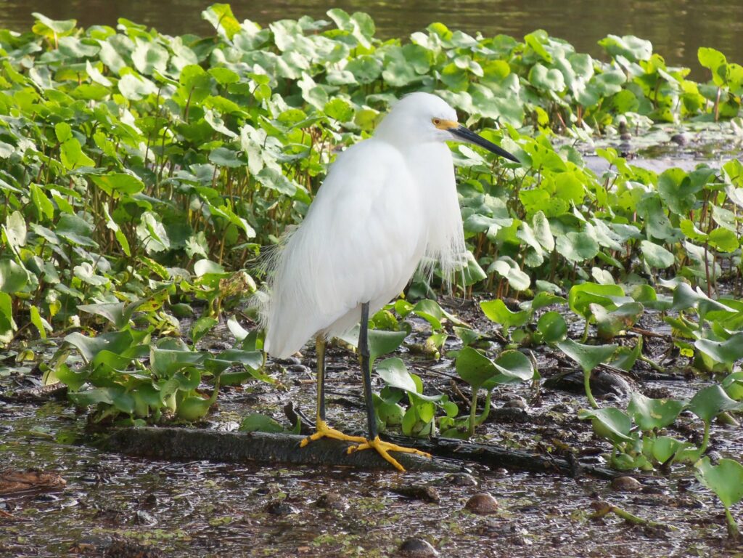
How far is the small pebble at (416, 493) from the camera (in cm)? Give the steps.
Endpoints: (392, 489), (440, 500)
Physical size ~ 5.7 cm
Apparent size = sqrt((440 - 392)**2 + (500 - 489)**2) = 49 px
Focal length ~ 4780 px
Depth = focal length * physical size / apparent size = 4780 * 5.7 / 49 = 556.0 cm
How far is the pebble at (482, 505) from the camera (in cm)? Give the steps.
Endpoints: (465, 505), (499, 505)
Physical size ~ 3.9 cm
Apparent size = 499 - 465 = 34 px
Depth = focal length * physical size / apparent size = 4780 * 3.9 / 34 = 548.3 cm
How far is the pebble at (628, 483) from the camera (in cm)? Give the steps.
Endpoints: (611, 484), (641, 484)
Physical size ~ 3.6 cm
Apparent size = 641 - 611 = 30 px
Depth = focal length * physical size / apparent size = 4780 * 3.6 / 30 = 573.6 cm
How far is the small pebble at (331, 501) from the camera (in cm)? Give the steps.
Endpoints: (316, 501), (347, 504)
Physical size ~ 3.6 cm
Apparent size = sqrt((347 - 316)**2 + (504 - 501)**2) = 31 px
Depth = focal length * physical size / apparent size = 4780 * 3.6 / 31 = 555.1 cm
